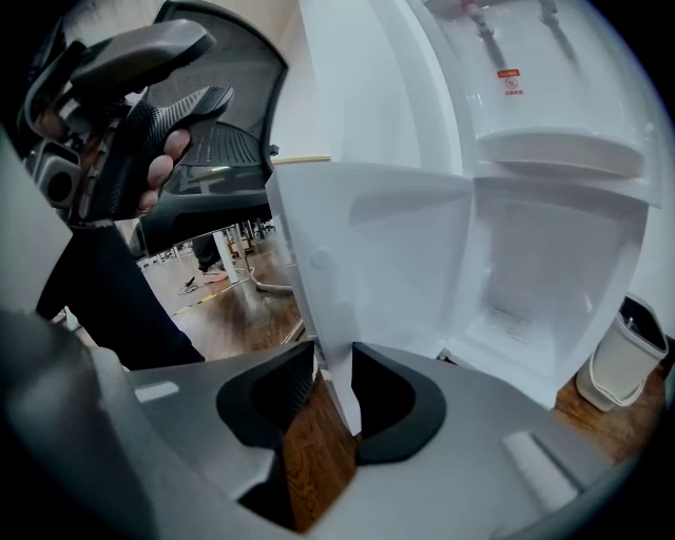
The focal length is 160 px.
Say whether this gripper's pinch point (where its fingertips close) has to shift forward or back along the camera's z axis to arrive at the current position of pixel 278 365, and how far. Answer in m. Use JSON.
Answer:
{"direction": "back", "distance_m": 0.036}

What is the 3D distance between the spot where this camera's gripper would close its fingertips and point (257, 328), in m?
0.522

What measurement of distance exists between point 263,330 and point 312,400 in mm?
315

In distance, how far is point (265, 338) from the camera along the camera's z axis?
469 mm

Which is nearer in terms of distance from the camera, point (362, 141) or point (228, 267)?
point (362, 141)

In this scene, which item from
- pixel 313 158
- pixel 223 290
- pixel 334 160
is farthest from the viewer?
pixel 313 158

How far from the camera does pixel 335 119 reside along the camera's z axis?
0.614 metres

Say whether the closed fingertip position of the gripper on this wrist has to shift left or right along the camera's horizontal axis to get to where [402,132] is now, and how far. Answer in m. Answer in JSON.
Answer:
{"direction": "right", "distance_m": 0.209}

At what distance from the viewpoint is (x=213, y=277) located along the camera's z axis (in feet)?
3.442

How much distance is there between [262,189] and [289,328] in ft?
1.478

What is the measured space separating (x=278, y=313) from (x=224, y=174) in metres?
0.501

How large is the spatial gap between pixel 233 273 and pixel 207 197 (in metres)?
0.804

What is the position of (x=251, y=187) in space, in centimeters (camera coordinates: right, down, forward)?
(-24.6, -22.7, 39.8)

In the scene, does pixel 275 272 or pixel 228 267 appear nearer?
pixel 228 267

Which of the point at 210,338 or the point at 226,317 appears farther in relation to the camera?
the point at 226,317

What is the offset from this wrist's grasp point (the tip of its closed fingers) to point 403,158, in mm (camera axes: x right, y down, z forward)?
(216, -393, 320)

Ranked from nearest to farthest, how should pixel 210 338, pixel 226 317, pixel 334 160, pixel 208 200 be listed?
1. pixel 208 200
2. pixel 210 338
3. pixel 226 317
4. pixel 334 160

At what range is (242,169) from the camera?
39.2 centimetres

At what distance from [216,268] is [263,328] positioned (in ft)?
3.071

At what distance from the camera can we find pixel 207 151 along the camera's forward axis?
0.909ft

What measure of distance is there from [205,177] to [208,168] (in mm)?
32

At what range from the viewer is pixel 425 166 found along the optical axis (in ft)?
1.278

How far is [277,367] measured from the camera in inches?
2.74

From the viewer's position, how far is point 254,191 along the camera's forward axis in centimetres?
38.5

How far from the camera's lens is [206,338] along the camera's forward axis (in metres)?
0.486

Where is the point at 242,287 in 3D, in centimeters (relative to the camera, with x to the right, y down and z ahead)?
(-57.8, 12.9, 88.1)

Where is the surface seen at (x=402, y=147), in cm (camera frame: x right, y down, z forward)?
(20.5, -37.5, 41.2)
